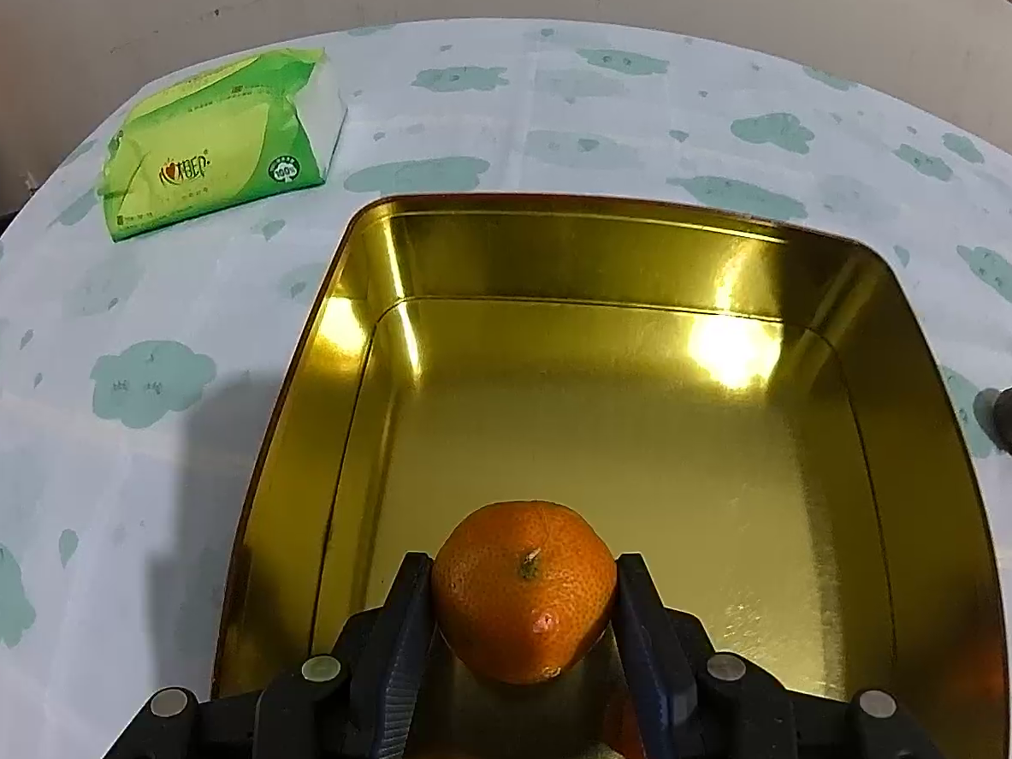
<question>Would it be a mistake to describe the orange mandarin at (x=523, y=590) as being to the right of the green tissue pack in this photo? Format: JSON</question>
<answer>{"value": "no"}</answer>
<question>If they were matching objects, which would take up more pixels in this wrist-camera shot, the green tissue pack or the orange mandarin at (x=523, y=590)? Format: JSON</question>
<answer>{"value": "the orange mandarin"}</answer>
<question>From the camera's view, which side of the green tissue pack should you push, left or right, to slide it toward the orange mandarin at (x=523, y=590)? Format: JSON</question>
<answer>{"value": "left"}</answer>
